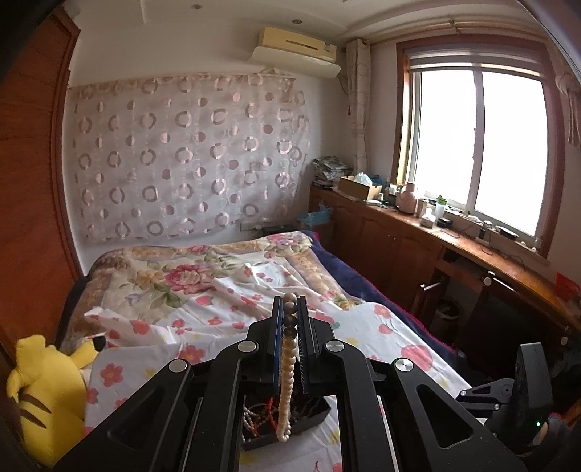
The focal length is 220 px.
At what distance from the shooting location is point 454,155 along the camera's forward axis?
1.350 metres

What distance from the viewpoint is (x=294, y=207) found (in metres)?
2.335

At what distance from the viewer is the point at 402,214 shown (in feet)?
5.029

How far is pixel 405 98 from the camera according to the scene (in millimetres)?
1487

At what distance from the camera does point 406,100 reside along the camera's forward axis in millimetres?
1502

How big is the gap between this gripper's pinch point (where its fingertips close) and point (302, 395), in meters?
0.233

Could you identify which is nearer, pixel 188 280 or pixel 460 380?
pixel 460 380

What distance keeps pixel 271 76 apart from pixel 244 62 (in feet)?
0.985

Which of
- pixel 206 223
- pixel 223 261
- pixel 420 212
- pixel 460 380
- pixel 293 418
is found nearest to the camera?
pixel 293 418

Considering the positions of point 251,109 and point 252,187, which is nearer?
point 251,109

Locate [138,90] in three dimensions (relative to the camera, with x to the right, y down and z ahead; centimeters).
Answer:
(-127.7, -131.9, 120.4)

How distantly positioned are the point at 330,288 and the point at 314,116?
1821 millimetres

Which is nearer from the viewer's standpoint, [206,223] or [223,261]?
[223,261]

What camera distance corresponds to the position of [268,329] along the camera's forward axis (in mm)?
95

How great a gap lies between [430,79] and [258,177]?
1950 mm

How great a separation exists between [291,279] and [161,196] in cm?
143.0

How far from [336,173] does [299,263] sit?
1.256 m

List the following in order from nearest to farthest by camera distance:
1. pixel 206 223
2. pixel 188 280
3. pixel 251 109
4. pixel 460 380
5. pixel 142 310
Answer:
pixel 460 380 → pixel 142 310 → pixel 188 280 → pixel 251 109 → pixel 206 223

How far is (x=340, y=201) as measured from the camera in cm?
195.4

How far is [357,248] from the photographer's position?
183.9cm

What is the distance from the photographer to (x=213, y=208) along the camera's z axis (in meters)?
1.977

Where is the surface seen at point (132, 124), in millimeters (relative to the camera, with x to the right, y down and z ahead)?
(-1325, -1031, 1313)

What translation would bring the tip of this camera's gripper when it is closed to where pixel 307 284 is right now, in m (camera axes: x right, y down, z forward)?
(0.085, 0.146, 0.930)

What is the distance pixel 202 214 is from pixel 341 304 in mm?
1555

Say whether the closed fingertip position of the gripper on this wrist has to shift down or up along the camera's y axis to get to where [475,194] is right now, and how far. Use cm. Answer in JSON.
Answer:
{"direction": "up", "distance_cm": 43.4}

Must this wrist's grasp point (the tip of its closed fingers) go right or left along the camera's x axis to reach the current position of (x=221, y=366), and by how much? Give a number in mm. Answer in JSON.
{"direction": "left", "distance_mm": 24}

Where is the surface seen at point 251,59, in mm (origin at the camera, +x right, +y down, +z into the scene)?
(-350, -1679, 1455)
